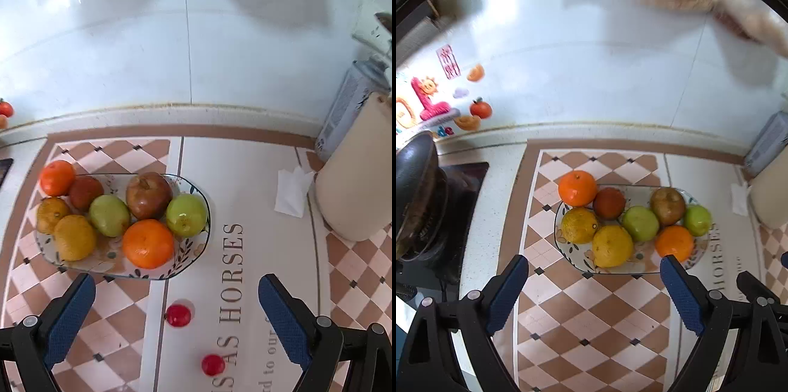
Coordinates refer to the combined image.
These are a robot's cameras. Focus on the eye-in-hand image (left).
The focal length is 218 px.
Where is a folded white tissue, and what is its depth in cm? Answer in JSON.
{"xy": [291, 191], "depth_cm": 30.7}
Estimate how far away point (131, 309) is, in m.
0.268
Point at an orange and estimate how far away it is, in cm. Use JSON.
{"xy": [148, 243], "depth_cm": 24.8}
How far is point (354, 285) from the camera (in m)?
0.247
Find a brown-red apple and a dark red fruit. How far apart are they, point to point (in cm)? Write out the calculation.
Brown-red apple: at (148, 195), depth ≈ 26.9 cm
Dark red fruit: at (85, 192), depth ≈ 28.9 cm
Gap in the image plane ≈ 9.5 cm
Depth gap = 28.9 - 26.9 = 2.0 cm
Distance = √(gap in the image plane² + depth gap²) = √(9.5² + 2.0²) = 9.7 cm
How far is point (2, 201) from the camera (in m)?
0.368
